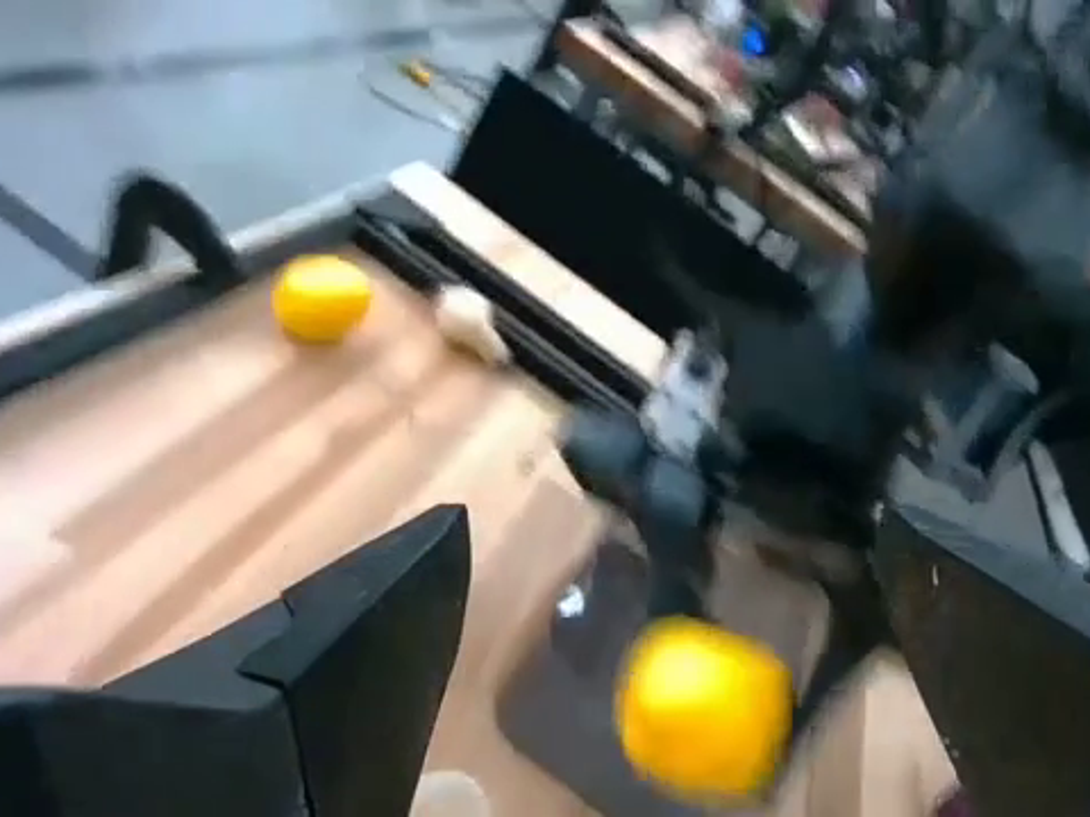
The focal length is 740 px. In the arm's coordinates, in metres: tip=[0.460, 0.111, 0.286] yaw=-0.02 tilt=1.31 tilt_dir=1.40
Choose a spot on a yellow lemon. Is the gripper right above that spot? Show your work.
Yellow lemon: pixel (321, 293)
Spot straight below the gripper: below the picture
Gap right in the picture ~ -0.106 m
Gap up in the picture ~ 0.355 m
Picture right, in the arm's axes = (cos(yaw), sin(yaw)) = (cos(-0.02), sin(-0.02)) = (1.000, -0.020)
Picture up, in the arm's axes = (-sin(yaw), cos(yaw)) = (0.020, 1.000)
Move = gap right * picture right + gap up * picture up = -0.106 * (1.000, -0.020) + 0.355 * (0.020, 1.000) = (-0.099, 0.357) m
Target = tip + move = (0.460, 0.111) + (-0.099, 0.357) = (0.361, 0.468) m
Length of the move = sqrt((-0.099)**2 + 0.357**2) = 0.370 m
Lined up (within 0.02 m)? 0.370 >= 0.02, so no
